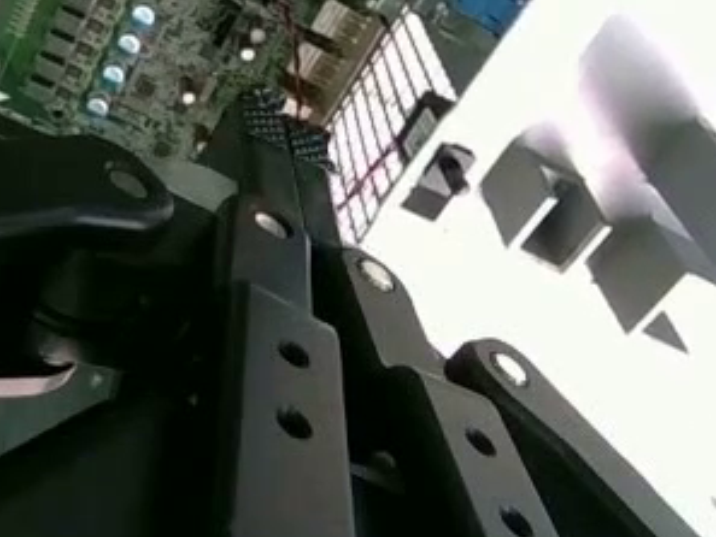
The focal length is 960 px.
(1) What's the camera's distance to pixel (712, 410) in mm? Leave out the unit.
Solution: 515
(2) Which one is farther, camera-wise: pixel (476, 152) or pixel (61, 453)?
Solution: pixel (476, 152)
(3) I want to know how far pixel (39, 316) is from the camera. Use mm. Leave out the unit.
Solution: 105
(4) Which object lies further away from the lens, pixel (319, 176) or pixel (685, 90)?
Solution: pixel (685, 90)
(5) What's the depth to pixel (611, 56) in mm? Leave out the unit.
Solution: 391
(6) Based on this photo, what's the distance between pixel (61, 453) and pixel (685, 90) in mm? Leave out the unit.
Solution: 370
